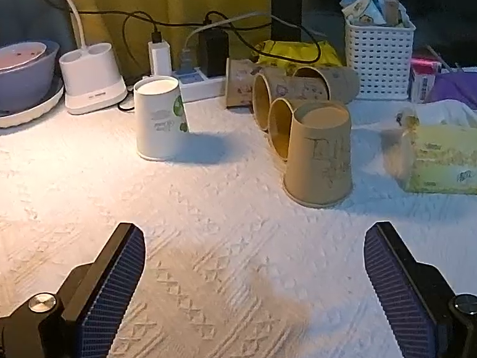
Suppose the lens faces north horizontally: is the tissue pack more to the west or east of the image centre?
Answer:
east
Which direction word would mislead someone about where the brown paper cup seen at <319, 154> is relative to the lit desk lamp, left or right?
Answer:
left
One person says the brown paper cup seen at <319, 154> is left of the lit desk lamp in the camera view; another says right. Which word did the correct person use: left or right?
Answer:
right
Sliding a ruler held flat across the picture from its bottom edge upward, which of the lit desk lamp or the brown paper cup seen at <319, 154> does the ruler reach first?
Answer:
the brown paper cup
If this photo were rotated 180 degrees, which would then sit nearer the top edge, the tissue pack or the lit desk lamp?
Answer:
the tissue pack
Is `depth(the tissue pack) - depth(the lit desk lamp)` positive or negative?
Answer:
negative
